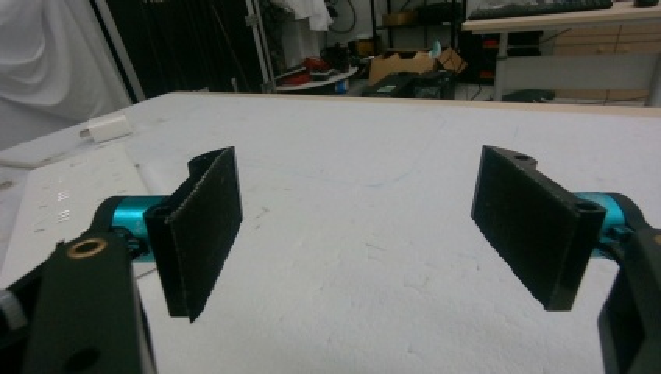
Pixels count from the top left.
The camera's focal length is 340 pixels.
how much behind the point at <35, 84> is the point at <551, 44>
roughly 0.509m
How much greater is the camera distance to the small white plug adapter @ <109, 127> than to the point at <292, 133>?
roughly 0.081m
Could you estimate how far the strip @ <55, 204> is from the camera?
roughly 0.261m
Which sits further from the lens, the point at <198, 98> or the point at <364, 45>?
the point at <364, 45>
